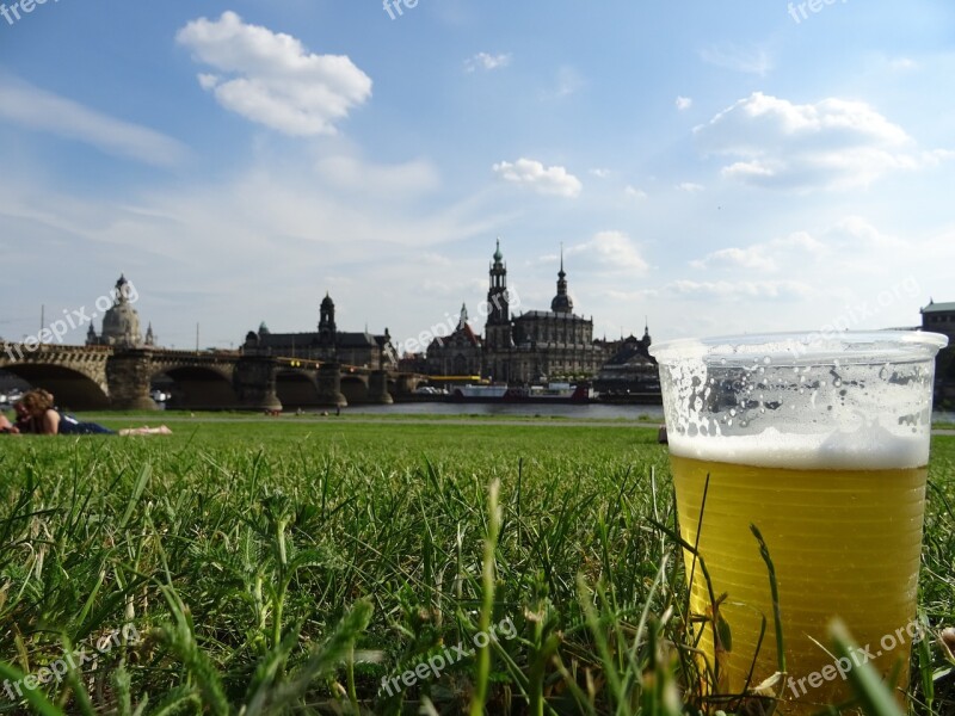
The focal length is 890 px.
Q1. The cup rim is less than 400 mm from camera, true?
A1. yes

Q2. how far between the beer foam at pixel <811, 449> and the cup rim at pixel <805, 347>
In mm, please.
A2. 32 mm

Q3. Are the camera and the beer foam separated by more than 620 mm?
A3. no

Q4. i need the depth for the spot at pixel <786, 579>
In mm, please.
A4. 281 mm

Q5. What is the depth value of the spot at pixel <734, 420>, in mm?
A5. 284 mm

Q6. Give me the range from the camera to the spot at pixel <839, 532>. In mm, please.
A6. 282 mm

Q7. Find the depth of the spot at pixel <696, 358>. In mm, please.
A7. 286 mm

